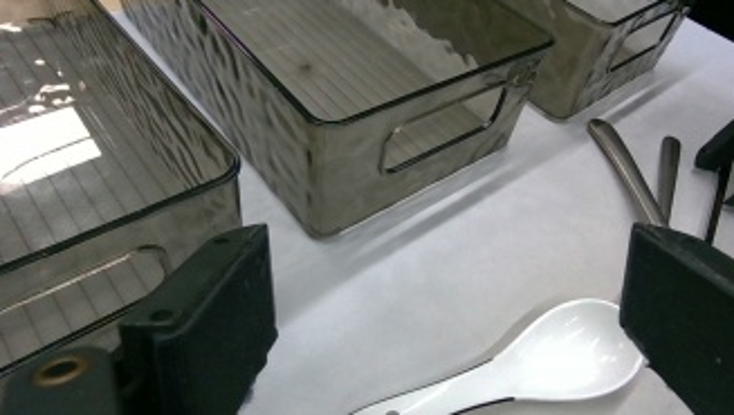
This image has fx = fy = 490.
how far is it the surface at column 335, row 135 to the surface at column 149, row 16
Report lengths in centimeters. Leave out the unit. Answer: 19.6
Estimate the camera's range to the surface at column 555, row 398. Report lengths in centimeters. Leave out the unit. Answer: 19.4
I'd like the distance from the camera to the surface at column 683, row 171. Report lengths in centimeters. Leave out the unit. Answer: 31.4
Given the surface at column 335, row 135 and the surface at column 149, row 16, return the one farther from the camera. Answer: surface at column 149, row 16
Tell me the depth offset from the surface at column 533, row 342 to the surface at column 575, row 187. Report lengths in centimeters. Leave out the unit. Answer: 8.3
distance camera the surface at column 364, row 342
Report lengths in centimeters. Leave out the unit. Answer: 21.4
